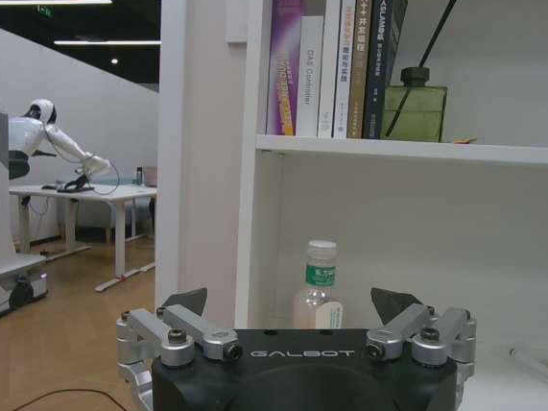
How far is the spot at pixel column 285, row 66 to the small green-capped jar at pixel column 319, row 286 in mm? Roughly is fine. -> approx. 310 millimeters
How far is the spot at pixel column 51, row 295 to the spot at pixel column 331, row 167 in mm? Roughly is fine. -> approx. 2787 millimeters
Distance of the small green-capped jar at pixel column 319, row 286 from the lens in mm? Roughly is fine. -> approx. 514 millimeters
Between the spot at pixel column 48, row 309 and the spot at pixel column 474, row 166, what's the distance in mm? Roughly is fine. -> approx. 2739 millimeters
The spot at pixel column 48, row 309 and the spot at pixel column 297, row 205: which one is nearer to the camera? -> the spot at pixel column 297, row 205
